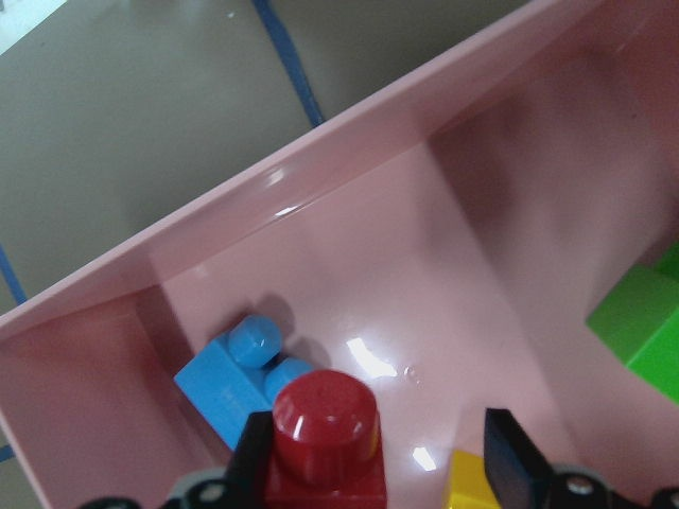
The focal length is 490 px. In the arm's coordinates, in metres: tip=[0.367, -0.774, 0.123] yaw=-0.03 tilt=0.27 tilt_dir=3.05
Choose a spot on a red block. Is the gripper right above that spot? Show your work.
Red block: pixel (326, 463)
Where the gripper would land: (378, 432)
Offset right in the image ≈ -0.007 m
Offset up in the image ≈ 0.007 m, after correcting for the viewing angle (in raw pixels, the point is below the landing spot)
Image right, in the arm's axes = (cos(yaw), sin(yaw)) = (cos(-0.03), sin(-0.03)) = (1.000, -0.030)
Image up, in the arm's axes = (-sin(yaw), cos(yaw)) = (0.030, 1.000)
Move = offset right × image right + offset up × image up = -0.007 × (1.000, -0.030) + 0.007 × (0.030, 1.000) = (-0.007, 0.007) m
Goal = tip + move = (0.367, -0.774) + (-0.007, 0.007) = (0.360, -0.767) m
Length of the move = √((-0.007)² + 0.007²) = 0.010 m
Lined up (within 0.02 m)? 0.010 < 0.02, so yes
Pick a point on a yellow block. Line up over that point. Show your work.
Yellow block: pixel (470, 492)
Where the gripper would land: (378, 432)
Offset right in the image ≈ 0.026 m
Offset up in the image ≈ -0.076 m
Image right, in the arm's axes = (cos(yaw), sin(yaw)) = (cos(-0.03), sin(-0.03)) = (1.000, -0.030)
Image up, in the arm's axes = (-sin(yaw), cos(yaw)) = (0.030, 1.000)
Move = offset right × image right + offset up × image up = 0.026 × (1.000, -0.030) + (-0.076) × (0.030, 1.000) = (0.024, -0.077) m
Goal = tip + move = (0.367, -0.774) + (0.024, -0.077) = (0.391, -0.851) m
Length of the move = √(0.024² + (-0.077)²) = 0.081 m
Already lined up (within 0.02 m)? 0.081 ≥ 0.02, so no
